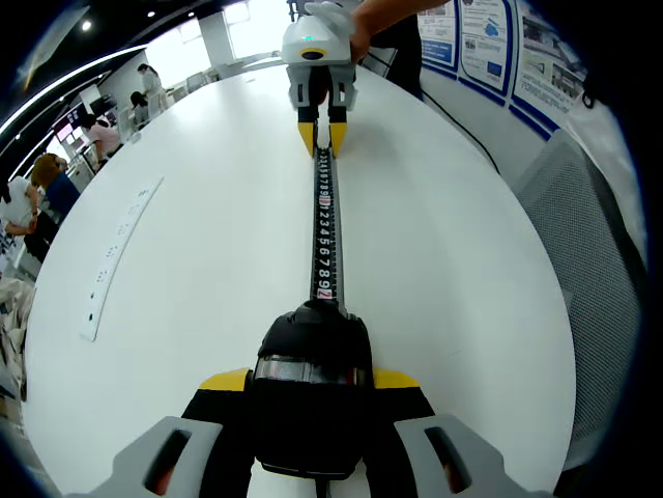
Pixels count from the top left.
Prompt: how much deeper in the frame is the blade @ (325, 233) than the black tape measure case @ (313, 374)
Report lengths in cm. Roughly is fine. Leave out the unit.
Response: 12

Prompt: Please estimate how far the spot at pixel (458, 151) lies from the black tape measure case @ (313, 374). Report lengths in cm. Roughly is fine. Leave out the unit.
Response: 39

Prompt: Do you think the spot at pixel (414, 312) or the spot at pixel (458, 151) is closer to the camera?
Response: spot at pixel (414, 312)

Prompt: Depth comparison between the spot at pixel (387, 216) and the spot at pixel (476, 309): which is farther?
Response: spot at pixel (387, 216)

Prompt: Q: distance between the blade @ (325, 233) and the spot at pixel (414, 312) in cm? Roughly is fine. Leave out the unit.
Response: 10

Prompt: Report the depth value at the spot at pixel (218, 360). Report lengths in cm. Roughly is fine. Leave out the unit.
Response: 14

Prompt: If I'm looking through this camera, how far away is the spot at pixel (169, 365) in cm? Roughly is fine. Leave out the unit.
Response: 14

